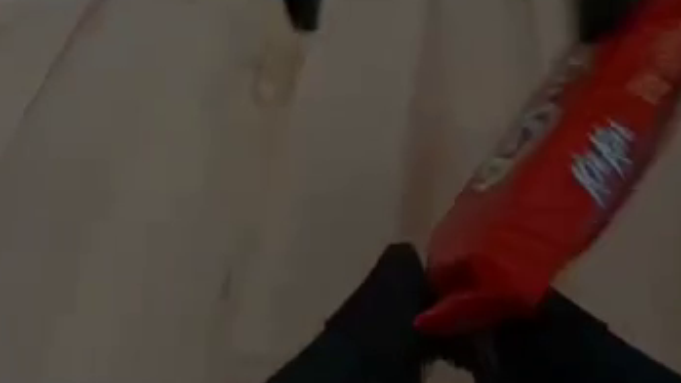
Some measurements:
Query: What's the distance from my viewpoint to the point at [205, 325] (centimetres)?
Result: About 17.8cm.
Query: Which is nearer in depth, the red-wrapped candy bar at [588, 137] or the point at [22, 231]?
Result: The red-wrapped candy bar at [588, 137].
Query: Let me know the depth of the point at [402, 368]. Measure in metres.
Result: About 0.066m.
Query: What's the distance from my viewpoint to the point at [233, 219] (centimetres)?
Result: About 19.8cm.
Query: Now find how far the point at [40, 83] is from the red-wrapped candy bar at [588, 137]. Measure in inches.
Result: About 8.4in.
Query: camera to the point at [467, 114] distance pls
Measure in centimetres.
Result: About 22.0cm.
